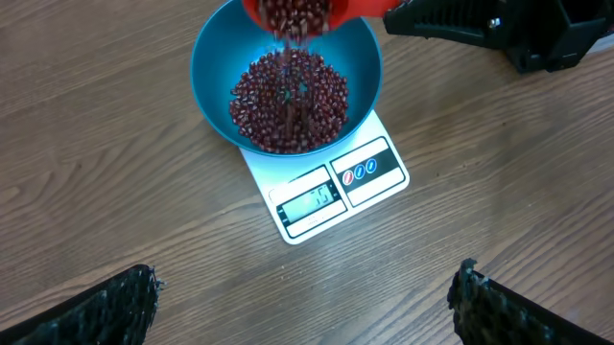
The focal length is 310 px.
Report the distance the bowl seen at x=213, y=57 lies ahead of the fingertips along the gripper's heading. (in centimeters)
around 24.5cm
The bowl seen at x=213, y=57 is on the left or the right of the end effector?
left
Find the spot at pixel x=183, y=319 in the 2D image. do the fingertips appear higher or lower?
higher
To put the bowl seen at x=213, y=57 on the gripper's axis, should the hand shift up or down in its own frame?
up
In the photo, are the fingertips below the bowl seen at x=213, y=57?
yes
